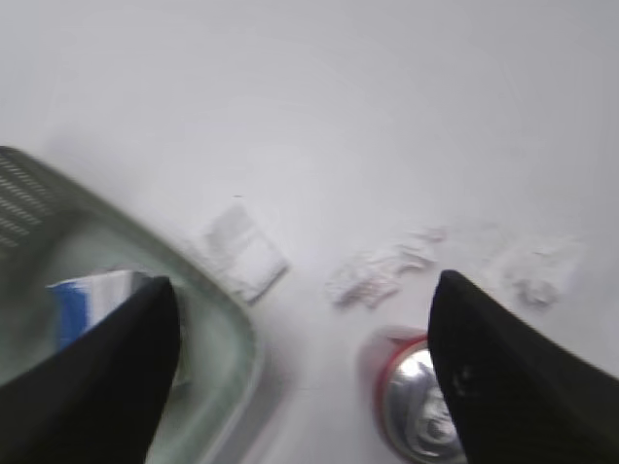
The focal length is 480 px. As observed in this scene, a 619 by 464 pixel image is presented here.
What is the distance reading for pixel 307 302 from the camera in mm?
341

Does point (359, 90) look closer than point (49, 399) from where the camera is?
No

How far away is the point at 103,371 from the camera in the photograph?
0.082 metres

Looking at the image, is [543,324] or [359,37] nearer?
[543,324]

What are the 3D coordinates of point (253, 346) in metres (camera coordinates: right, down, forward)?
(-0.039, 0.080, 0.336)

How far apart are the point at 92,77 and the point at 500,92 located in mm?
317

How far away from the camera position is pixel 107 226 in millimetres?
354

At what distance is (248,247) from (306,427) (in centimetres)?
12.8

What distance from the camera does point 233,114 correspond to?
36.6 cm

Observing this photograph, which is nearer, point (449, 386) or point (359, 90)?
point (449, 386)

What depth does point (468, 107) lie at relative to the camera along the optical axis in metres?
0.363

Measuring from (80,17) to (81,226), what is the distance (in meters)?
0.171

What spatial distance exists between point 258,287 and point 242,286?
0.037ft

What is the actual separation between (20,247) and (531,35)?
16.36 inches

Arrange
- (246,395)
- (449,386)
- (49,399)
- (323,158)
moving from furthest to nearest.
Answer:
1. (323,158)
2. (246,395)
3. (449,386)
4. (49,399)

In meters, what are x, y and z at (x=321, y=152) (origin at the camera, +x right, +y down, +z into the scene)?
(0.009, -0.061, 0.360)

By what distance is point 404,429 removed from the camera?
231 millimetres

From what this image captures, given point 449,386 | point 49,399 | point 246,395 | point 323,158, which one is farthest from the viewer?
point 323,158

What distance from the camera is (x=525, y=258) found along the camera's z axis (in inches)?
12.38

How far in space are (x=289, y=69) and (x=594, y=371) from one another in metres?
0.335

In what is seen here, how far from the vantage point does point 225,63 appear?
37.4cm

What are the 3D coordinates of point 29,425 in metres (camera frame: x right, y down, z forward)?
(-0.037, 0.025, 0.065)

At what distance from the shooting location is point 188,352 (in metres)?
0.338
